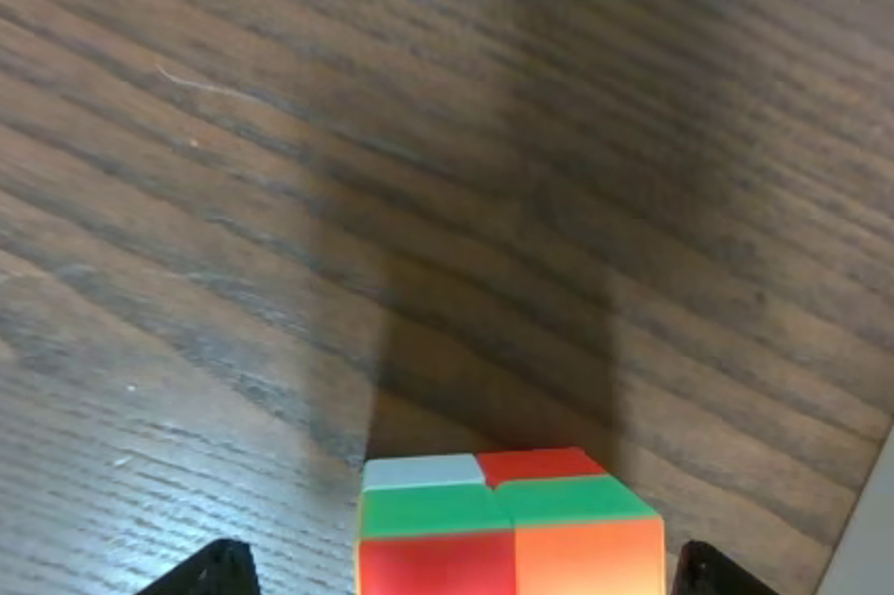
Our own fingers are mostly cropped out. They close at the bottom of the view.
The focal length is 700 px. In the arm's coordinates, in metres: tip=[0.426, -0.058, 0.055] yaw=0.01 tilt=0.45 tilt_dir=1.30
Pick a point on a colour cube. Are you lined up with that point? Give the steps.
Colour cube: pixel (512, 546)
Going straight down, the gripper lands at: (435, 548)
Error right in the picture ~ 0.012 m
Error up in the picture ~ 0.000 m
Picture right, in the arm's axes = (cos(yaw), sin(yaw)) = (cos(0.01), sin(0.01)) = (1.000, 0.010)
Picture up, in the arm's axes = (-sin(yaw), cos(yaw)) = (-0.010, 1.000)
Move = error right * picture right + error up * picture up = 0.012 * (1.000, 0.010) + 0.000 * (-0.010, 1.000) = (0.012, 0.000) m
New position = tip + move = (0.426, -0.058) + (0.012, 0.000) = (0.438, -0.058) m
Distance to move = sqrt(0.012**2 + 0.000**2) = 0.012 m
Lined up (within 0.02 m)? 0.012 < 0.02, so yes
